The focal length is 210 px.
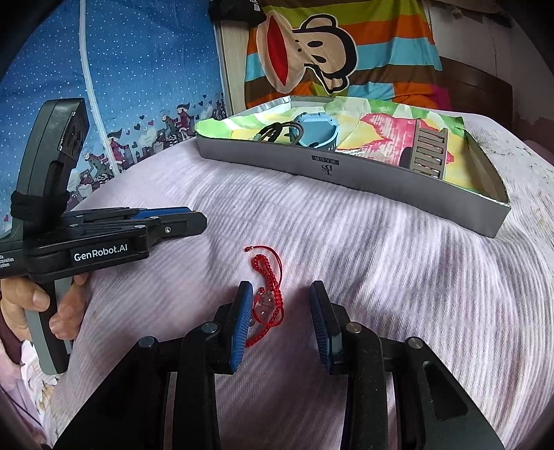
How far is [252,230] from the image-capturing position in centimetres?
14.3

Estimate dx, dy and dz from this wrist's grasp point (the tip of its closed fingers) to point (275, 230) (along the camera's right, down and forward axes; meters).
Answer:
(-0.003, -0.038, 0.011)

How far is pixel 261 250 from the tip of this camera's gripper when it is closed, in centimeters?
2.9

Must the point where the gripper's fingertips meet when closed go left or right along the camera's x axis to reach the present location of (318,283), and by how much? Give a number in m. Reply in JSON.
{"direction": "right", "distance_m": 0.020}

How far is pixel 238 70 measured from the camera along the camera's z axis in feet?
3.468

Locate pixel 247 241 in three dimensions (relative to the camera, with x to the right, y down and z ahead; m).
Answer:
(-0.020, 0.005, 0.139)

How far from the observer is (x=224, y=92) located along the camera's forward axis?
1.050m

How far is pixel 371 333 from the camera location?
0.067 metres

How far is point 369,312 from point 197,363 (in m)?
0.080

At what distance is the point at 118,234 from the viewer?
9.0 cm

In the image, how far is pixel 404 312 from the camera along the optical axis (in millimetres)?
85

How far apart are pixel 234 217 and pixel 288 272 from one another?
62mm

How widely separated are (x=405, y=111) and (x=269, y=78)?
114.8cm

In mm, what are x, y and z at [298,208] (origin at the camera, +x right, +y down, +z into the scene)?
(14, -18, 150)

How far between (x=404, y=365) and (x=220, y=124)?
0.321 meters

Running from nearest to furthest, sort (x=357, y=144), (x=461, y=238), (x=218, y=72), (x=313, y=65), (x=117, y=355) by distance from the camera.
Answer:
(x=117, y=355) < (x=461, y=238) < (x=357, y=144) < (x=218, y=72) < (x=313, y=65)

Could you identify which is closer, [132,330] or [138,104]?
[132,330]

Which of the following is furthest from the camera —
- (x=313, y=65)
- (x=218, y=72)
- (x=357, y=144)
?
(x=313, y=65)

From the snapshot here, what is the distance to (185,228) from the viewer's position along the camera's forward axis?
0.146 meters

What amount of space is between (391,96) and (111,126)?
1.354m

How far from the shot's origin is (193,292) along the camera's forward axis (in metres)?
0.116

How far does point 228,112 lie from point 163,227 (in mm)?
1286

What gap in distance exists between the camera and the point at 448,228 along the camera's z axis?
111mm

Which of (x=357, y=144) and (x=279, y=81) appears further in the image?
(x=279, y=81)

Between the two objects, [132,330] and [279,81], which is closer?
[132,330]

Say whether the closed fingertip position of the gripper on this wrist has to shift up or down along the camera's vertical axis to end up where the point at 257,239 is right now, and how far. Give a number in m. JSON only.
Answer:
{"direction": "up", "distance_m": 0.032}

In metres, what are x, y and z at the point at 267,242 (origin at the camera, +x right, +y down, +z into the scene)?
(-0.007, 0.006, 0.136)
